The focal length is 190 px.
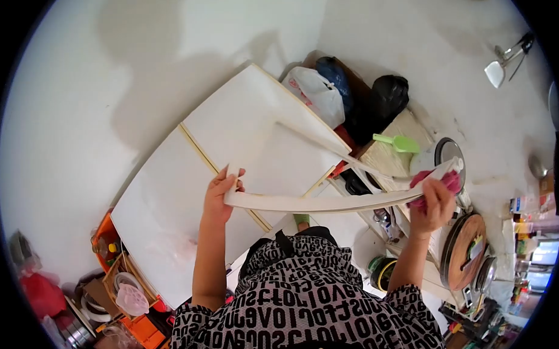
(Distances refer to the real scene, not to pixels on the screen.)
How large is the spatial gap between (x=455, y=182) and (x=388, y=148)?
56.8 cm

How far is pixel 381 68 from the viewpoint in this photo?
2.405 feet

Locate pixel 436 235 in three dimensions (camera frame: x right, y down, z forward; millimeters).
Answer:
(800, 314, 664)

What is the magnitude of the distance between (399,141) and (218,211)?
764 millimetres

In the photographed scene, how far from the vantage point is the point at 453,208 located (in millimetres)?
216

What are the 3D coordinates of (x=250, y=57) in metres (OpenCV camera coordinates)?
(-0.128, -0.505, 0.688)

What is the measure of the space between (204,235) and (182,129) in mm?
448

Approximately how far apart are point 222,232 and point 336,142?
44.5 centimetres

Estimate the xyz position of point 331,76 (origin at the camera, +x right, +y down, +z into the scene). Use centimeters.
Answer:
(28.3, -53.1, 88.4)

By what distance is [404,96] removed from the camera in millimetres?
665

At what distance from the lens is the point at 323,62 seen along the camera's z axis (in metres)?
0.897

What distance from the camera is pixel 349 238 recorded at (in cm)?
124.6

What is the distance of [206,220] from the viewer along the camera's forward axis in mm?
367

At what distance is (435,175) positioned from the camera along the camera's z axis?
0.235 m

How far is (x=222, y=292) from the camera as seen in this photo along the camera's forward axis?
0.324 m

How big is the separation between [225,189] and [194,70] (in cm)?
52.5

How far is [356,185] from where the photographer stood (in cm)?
113.8
